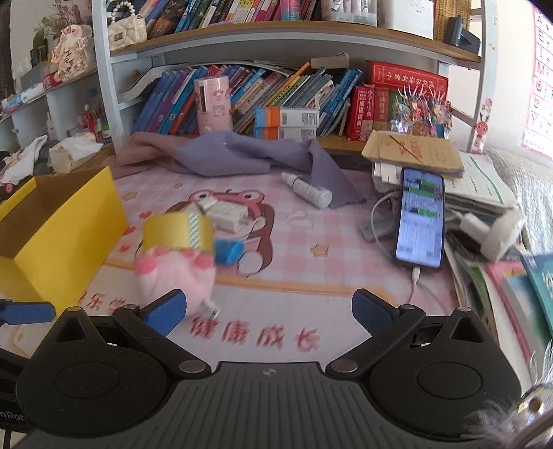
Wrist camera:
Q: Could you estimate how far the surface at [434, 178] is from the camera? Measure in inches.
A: It's about 13.4 in away.
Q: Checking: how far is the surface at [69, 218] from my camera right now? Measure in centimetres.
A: Maybe 26.2 cm.
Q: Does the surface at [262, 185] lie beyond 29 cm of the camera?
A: Yes.
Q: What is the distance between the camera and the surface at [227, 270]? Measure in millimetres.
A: About 328 mm.
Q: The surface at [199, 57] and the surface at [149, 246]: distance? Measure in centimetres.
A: Straight line: 71.1 cm.
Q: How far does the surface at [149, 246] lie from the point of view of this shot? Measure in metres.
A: It's 0.268 m away.
